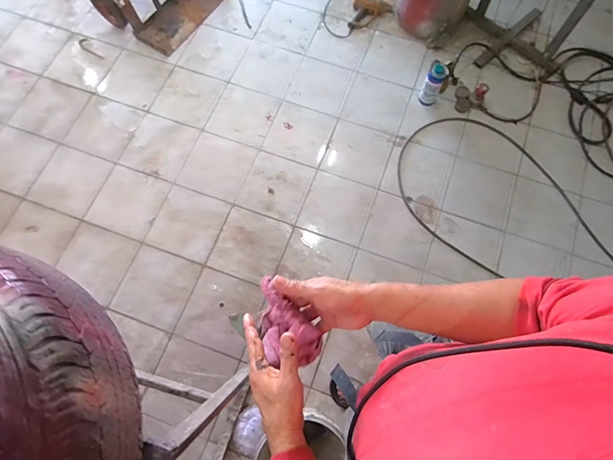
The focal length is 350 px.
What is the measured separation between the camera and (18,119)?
1.737 metres

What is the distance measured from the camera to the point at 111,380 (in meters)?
0.573

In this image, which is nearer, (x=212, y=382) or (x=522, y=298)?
(x=522, y=298)

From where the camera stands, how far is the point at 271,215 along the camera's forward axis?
1.574 m

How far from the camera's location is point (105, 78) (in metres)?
1.795

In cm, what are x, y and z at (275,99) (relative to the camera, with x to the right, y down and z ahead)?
(-14.2, -63.4, 172.3)

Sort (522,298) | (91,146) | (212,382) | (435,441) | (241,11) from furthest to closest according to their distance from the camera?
(241,11) → (91,146) → (212,382) → (522,298) → (435,441)

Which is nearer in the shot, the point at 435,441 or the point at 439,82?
the point at 435,441

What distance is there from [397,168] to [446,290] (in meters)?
1.228

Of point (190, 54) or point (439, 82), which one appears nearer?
point (439, 82)

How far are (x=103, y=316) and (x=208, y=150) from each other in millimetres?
1127

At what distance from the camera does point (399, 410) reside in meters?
0.379

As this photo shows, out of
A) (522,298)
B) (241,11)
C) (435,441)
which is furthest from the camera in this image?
(241,11)

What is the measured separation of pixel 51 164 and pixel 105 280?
62.1 cm

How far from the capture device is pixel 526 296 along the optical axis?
1.318 ft

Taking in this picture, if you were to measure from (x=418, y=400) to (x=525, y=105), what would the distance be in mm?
1770

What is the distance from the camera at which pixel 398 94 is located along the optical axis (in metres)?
1.697

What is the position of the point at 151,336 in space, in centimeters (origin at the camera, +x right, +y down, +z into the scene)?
(-60.0, 41.5, 142.4)

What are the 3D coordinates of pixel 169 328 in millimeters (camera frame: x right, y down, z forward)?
(-536, 387, 1435)

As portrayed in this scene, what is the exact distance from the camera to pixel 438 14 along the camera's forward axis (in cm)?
159.8

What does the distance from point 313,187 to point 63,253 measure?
1.082m

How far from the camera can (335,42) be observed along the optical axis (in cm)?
181.2

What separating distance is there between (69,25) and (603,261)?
281.6 cm
